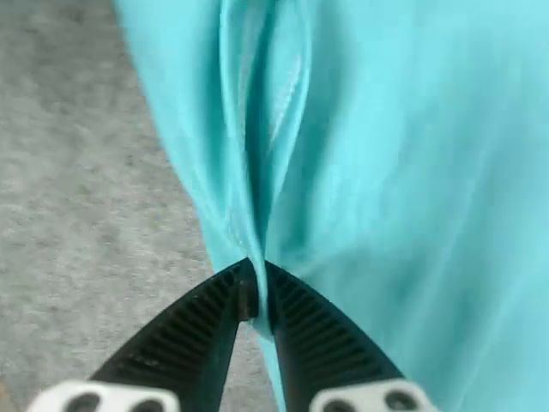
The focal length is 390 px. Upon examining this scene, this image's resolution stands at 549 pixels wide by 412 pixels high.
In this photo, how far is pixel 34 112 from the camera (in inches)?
5.48

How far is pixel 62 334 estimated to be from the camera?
0.601ft

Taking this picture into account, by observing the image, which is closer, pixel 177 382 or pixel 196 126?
pixel 177 382

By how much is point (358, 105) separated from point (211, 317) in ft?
0.274

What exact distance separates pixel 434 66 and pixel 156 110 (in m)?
0.096

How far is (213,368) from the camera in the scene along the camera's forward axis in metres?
0.091

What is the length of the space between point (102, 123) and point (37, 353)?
12.4 centimetres

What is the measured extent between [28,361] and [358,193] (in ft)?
0.588

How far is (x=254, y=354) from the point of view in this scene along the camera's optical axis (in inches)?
7.56

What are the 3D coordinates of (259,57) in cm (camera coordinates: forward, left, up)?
(12.4, 0.7, 4.7)

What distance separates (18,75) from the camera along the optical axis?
0.438 feet

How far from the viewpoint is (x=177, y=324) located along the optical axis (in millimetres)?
96

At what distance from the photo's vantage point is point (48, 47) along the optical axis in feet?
0.428

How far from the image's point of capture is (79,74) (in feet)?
0.441

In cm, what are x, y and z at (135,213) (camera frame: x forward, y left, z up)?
(15.8, 6.0, -0.3)

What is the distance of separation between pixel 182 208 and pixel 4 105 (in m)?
0.072

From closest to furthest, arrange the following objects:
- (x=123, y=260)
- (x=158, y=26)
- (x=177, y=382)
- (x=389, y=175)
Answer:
(x=177, y=382), (x=158, y=26), (x=389, y=175), (x=123, y=260)

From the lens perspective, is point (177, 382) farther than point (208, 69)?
No

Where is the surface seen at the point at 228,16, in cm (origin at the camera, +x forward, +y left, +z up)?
(11.6, 1.6, 5.7)

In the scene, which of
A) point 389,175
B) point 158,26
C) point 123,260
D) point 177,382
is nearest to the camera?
point 177,382

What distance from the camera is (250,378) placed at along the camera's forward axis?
0.651ft

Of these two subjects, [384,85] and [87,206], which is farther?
[87,206]
